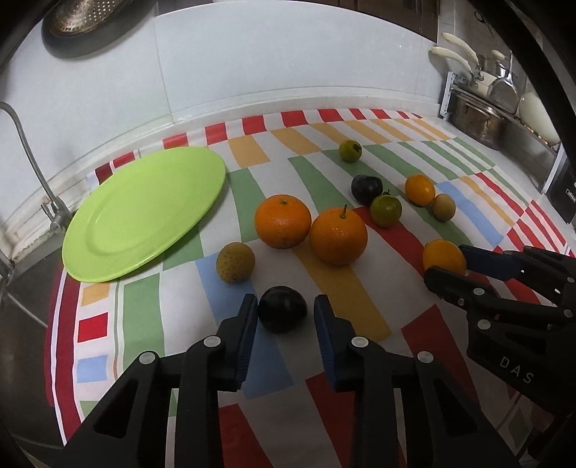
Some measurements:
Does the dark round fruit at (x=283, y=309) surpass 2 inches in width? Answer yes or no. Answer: No.
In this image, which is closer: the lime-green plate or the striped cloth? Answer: The striped cloth.
